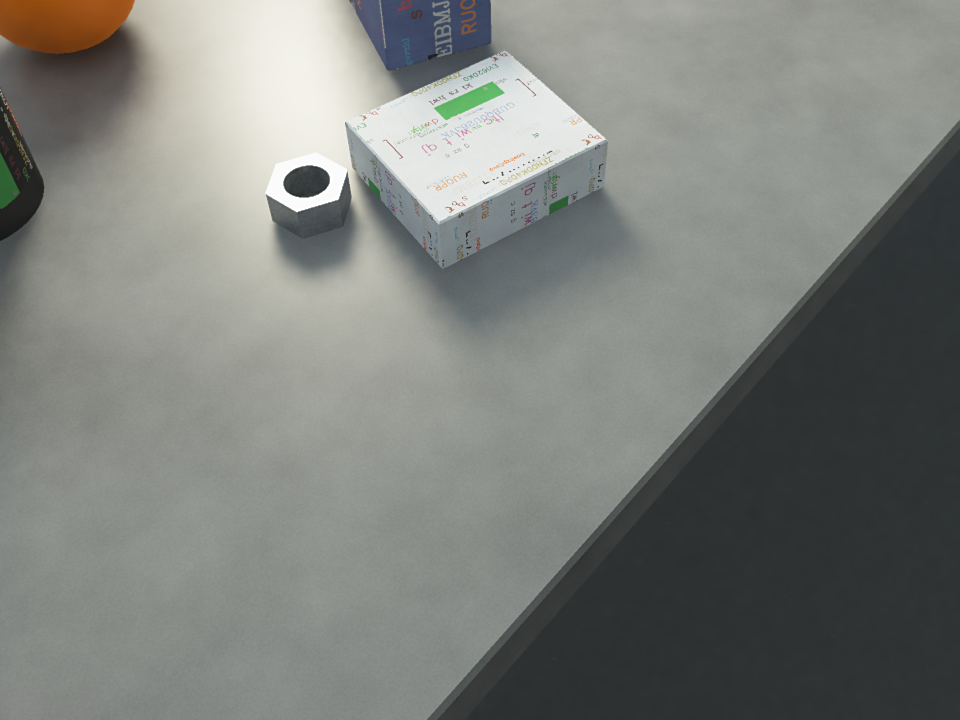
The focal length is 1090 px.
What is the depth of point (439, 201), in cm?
44.8
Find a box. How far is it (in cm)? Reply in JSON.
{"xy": [476, 156], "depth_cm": 46.4}
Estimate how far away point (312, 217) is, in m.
0.47
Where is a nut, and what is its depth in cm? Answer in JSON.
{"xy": [305, 182], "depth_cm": 48.8}
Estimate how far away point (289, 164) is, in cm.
48.0
